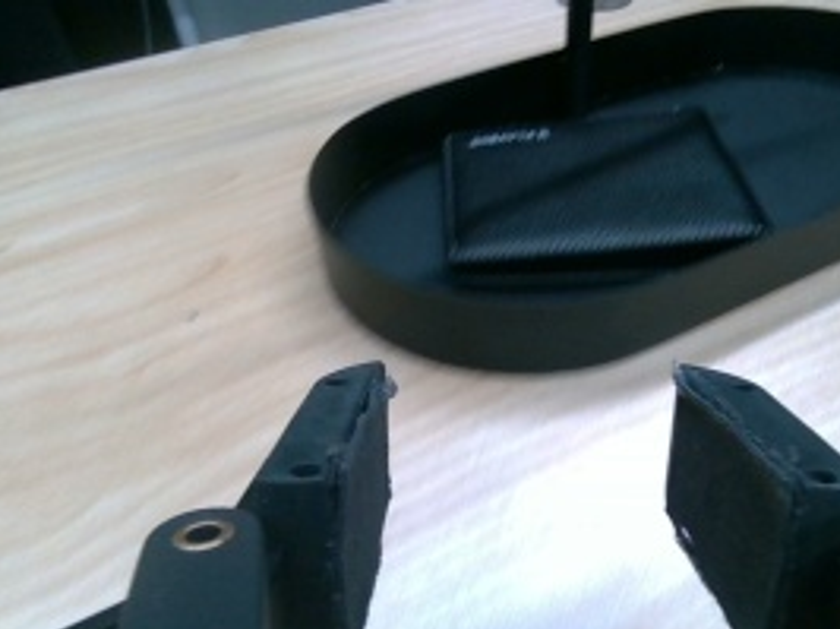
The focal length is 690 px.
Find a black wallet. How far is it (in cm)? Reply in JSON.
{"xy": [601, 194], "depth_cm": 24.8}
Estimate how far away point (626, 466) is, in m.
0.191
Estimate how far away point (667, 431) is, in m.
0.199
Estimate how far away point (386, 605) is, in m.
0.166
